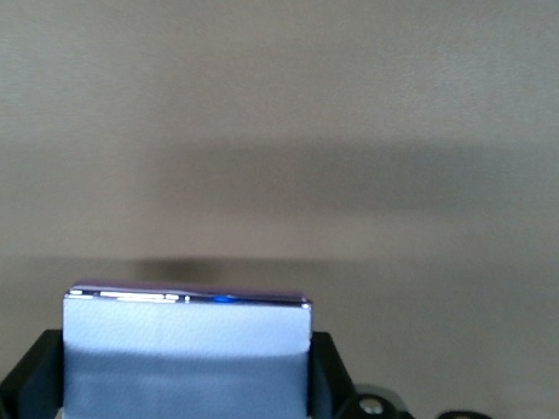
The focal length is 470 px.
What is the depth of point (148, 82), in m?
0.189
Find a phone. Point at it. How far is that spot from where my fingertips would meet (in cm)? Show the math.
Where the fingertips would meet: pixel (191, 349), depth ~ 16.4 cm
Phone: pixel (183, 377), depth ~ 13.4 cm
Ahead = object depth - fingertip depth = 13.4 - 16.4 = -3.0 cm
Right of the fingertips ~ 0.0 cm
Down from the fingertips ~ -0.3 cm
Distance = sqrt(ahead**2 + right**2 + down**2) = sqrt((-3.0)**2 + 0.0**2 + (-0.3)**2) = 3.0 cm
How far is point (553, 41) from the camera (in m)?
0.192
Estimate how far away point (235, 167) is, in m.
0.195
